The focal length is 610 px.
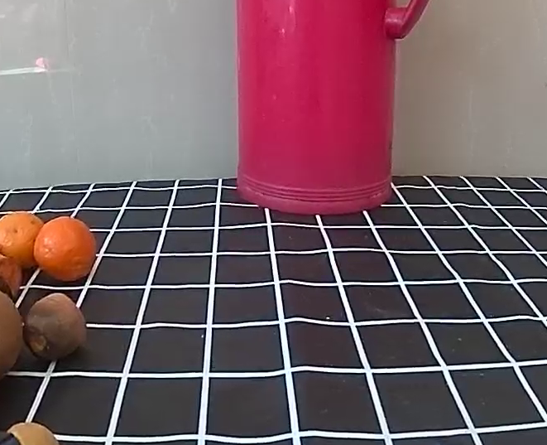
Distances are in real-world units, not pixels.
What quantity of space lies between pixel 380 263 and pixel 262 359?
0.135 m

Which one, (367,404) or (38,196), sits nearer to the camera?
(367,404)

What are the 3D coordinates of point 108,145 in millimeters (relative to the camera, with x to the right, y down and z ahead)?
(-157, -76, 577)

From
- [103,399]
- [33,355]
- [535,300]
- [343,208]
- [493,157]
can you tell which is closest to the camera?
[103,399]

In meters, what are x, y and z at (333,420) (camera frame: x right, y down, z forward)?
(0.026, 0.082, 0.249)

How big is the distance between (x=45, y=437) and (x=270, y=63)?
33.7 centimetres

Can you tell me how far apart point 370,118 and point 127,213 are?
204 millimetres

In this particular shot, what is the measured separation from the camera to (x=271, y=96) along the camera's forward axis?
46.8cm

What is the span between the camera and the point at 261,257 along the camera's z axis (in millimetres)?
404

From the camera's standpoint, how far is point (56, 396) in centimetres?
26.0

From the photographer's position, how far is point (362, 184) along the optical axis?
484 millimetres

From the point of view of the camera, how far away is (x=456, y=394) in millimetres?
267

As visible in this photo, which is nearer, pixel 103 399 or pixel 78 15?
pixel 103 399

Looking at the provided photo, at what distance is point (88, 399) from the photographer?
0.259 metres

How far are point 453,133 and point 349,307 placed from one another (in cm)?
31.6

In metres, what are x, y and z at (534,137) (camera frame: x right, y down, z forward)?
(0.270, -0.093, 0.598)

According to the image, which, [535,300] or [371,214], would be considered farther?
[371,214]

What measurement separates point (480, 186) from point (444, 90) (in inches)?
3.94

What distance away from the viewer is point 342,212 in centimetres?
48.1

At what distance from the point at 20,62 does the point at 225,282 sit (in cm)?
33.4

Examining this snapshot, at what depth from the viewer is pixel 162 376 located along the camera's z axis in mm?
277

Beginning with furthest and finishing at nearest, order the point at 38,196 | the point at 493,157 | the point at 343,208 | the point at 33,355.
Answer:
the point at 493,157 → the point at 38,196 → the point at 343,208 → the point at 33,355

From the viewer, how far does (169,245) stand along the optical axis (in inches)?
16.67
